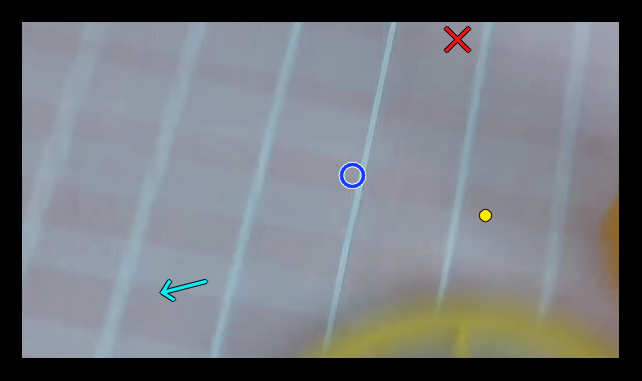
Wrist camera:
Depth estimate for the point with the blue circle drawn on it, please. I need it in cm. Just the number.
49.7
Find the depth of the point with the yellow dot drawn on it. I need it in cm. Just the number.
48.6
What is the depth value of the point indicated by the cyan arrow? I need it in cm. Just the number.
46.6
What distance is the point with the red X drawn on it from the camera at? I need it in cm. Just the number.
54.4
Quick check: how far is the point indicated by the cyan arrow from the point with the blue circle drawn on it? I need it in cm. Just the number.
11.6
